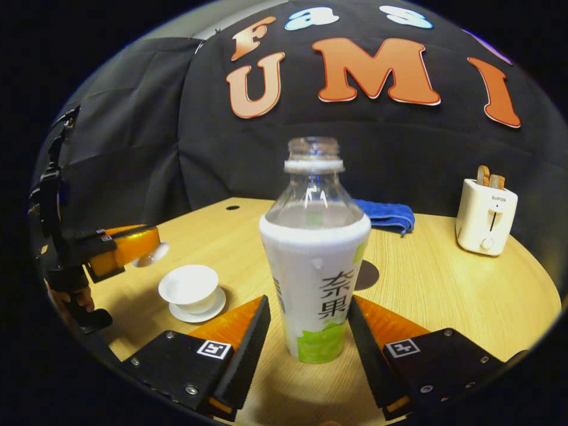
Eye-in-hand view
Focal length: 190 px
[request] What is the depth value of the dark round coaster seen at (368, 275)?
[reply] Its depth is about 25.5 cm.
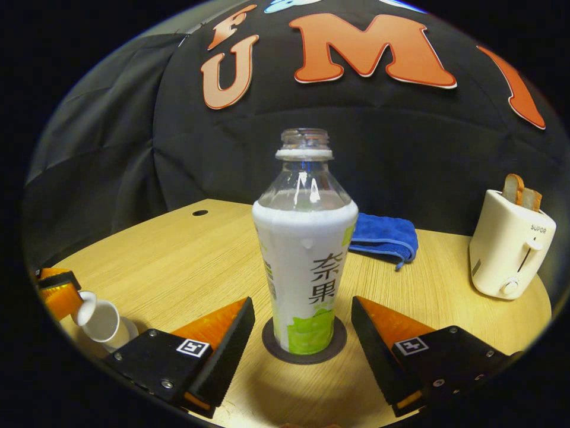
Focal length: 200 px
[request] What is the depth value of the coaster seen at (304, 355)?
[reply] Its depth is about 12.7 cm.
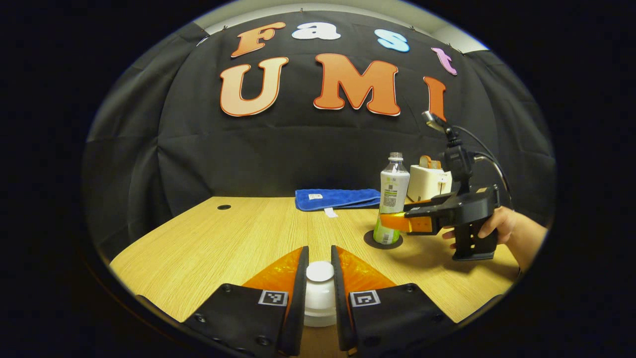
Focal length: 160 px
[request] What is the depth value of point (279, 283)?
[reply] Its depth is about 8.5 cm.
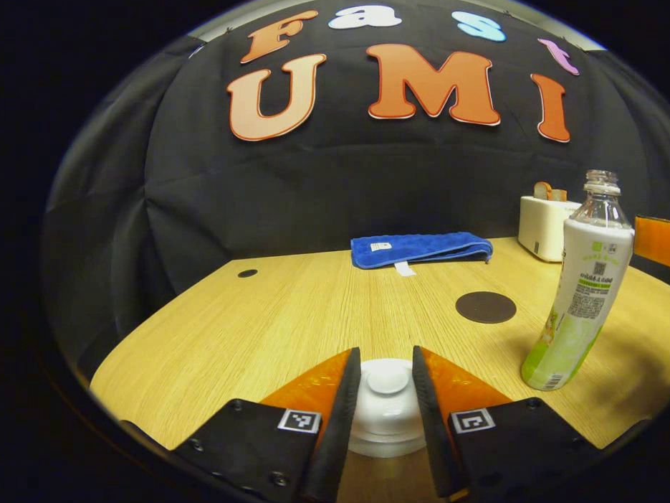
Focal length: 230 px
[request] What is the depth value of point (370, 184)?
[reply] Its depth is about 57.6 cm.
